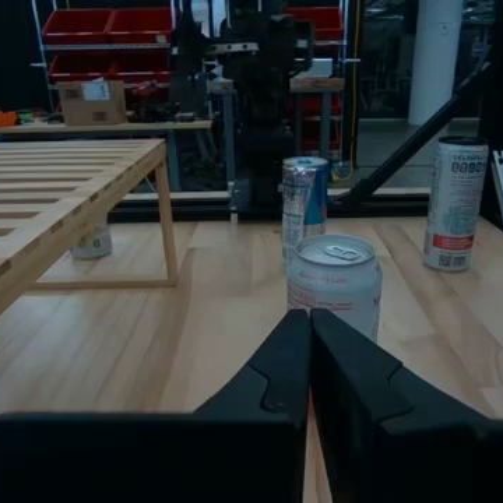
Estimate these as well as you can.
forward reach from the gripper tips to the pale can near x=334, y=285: 16.5 cm
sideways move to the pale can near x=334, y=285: Right: 2.7 cm
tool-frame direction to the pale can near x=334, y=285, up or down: Down
